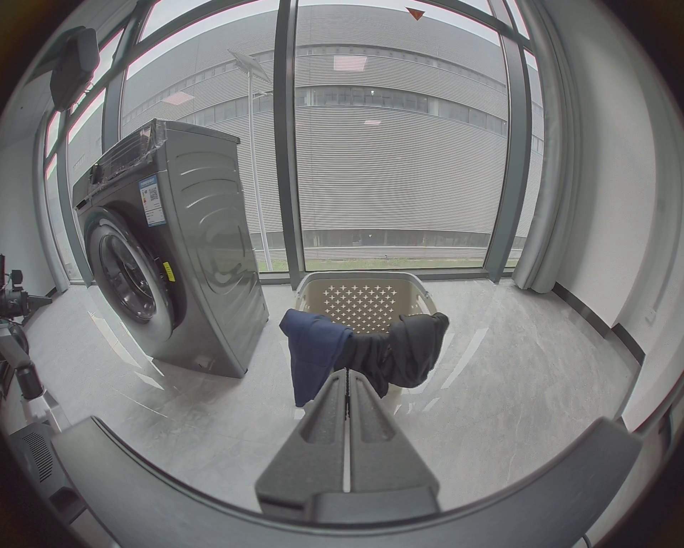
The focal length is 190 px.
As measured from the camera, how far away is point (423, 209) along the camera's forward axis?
1105 mm

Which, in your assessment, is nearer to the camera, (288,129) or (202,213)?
(202,213)

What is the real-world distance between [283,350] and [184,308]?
448mm

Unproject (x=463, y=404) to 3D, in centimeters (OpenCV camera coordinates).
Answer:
(43.0, 46.3, 49.9)

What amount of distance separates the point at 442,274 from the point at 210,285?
4.466 ft

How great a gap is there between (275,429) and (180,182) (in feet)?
2.427

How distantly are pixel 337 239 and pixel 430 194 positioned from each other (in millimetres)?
665

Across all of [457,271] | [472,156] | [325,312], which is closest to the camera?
[325,312]

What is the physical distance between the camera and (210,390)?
544 mm

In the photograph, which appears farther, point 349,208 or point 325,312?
point 349,208

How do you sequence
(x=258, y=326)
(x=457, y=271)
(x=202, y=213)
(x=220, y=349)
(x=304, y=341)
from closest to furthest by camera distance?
(x=304, y=341) < (x=202, y=213) < (x=220, y=349) < (x=258, y=326) < (x=457, y=271)

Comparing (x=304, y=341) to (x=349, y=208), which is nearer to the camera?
(x=304, y=341)

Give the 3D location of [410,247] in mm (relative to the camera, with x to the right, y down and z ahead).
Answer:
(473, -184, 1228)

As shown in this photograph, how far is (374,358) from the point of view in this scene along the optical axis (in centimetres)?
42.1

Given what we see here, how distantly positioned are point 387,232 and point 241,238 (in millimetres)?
867

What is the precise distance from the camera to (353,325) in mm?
726

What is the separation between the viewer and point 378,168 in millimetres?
979

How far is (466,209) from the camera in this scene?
1.104 m

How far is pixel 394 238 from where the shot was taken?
3.915ft

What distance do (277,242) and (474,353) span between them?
124.9 centimetres

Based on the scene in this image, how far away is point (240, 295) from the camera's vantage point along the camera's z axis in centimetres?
63.8

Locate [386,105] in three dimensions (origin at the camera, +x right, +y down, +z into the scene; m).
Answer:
(0.246, -0.941, 0.797)

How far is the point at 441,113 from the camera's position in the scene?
0.805 metres
